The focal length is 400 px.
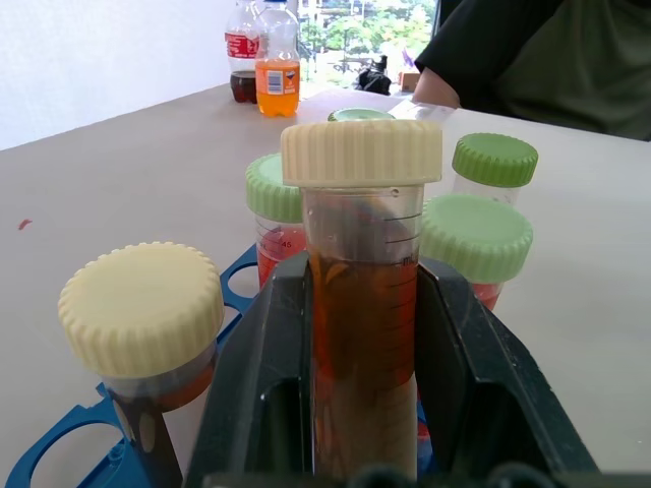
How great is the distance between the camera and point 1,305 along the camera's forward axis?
0.833ft

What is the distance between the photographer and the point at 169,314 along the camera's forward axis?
0.090 m

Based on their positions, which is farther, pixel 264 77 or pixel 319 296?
pixel 264 77

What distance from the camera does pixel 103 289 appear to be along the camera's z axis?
0.097 m

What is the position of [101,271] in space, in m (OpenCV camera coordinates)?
(-0.058, 0.007, 0.103)

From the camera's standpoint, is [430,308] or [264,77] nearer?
[430,308]

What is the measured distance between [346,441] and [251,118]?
0.573 meters

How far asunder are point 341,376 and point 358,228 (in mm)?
33

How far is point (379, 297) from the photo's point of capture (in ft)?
0.261

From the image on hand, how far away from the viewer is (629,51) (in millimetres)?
725

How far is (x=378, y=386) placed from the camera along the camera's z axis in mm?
86

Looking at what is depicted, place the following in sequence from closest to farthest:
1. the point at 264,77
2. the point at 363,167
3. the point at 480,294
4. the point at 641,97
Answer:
the point at 363,167 < the point at 480,294 < the point at 264,77 < the point at 641,97

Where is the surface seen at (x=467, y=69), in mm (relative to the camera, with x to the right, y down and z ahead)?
(265, -329, 742)

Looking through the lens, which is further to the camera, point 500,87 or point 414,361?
point 500,87

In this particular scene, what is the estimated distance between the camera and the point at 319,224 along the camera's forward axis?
8.0 cm

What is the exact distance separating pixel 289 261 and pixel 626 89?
0.930 meters

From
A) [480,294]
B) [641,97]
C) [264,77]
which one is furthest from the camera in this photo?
[641,97]

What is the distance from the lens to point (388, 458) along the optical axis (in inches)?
3.65

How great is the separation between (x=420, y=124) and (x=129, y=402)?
0.321 feet

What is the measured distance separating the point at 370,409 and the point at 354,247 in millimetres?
38

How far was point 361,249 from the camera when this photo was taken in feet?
0.254

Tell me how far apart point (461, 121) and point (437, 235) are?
0.595 metres

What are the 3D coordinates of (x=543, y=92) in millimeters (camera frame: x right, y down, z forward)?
(412, -291, 749)
